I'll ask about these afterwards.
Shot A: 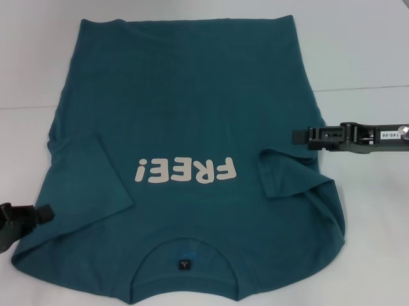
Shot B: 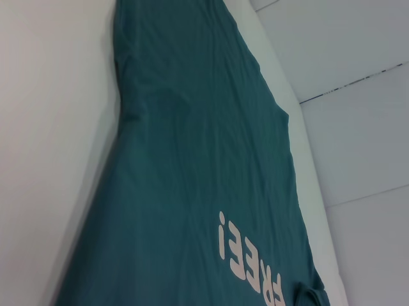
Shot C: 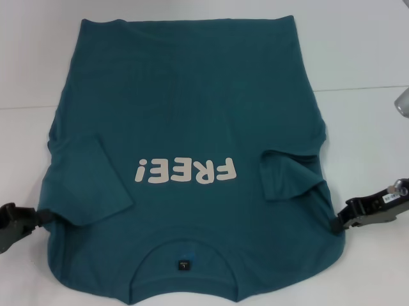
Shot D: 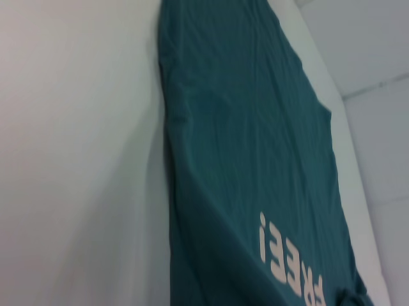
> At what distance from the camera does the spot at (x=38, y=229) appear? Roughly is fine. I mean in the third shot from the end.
181 mm.
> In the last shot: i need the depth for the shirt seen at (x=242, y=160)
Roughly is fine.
Looks like 365 mm.
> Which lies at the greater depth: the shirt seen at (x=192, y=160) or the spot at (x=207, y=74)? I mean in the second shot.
The spot at (x=207, y=74), I'd say.
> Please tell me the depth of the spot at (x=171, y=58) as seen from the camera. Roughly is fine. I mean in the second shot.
Maybe 384 mm.
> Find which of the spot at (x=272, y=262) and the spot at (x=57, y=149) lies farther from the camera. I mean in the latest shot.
The spot at (x=272, y=262), it's more distant.
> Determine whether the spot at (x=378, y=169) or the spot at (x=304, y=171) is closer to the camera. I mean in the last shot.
The spot at (x=304, y=171) is in front.
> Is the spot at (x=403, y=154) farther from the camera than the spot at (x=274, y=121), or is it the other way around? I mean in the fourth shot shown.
That's the spot at (x=403, y=154).
